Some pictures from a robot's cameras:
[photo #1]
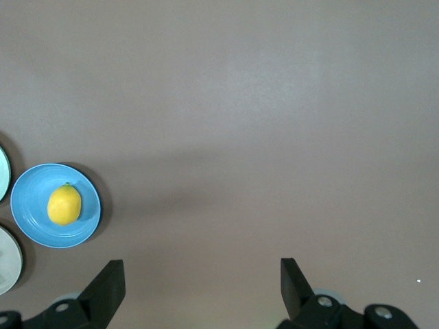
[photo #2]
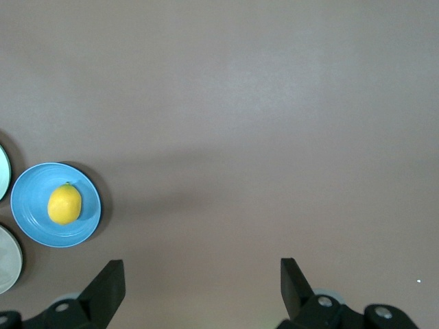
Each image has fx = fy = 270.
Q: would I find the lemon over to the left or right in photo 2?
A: left
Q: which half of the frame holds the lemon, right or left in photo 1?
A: left
